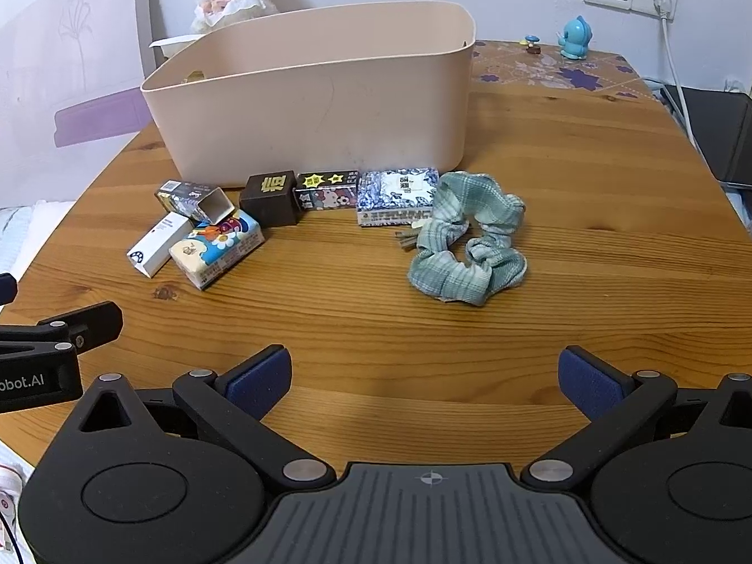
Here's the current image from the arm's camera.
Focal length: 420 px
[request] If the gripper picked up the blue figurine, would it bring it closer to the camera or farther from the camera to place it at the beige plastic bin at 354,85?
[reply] closer
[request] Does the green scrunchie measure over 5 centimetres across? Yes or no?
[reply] Yes.
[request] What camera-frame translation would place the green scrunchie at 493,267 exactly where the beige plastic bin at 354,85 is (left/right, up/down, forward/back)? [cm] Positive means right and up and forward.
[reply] (-9.4, +12.8, +1.2)
